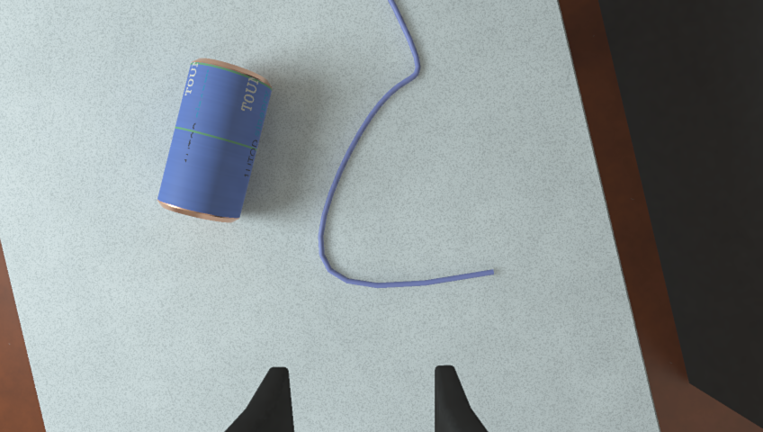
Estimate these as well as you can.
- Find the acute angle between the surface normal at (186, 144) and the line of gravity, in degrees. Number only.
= 16
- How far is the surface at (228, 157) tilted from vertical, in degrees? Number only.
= 46
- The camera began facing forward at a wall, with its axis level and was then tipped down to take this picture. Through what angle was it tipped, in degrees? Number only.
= 87
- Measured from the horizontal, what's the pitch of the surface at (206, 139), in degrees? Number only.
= 10
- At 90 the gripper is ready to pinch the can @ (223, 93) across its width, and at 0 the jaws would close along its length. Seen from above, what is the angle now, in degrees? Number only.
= 74
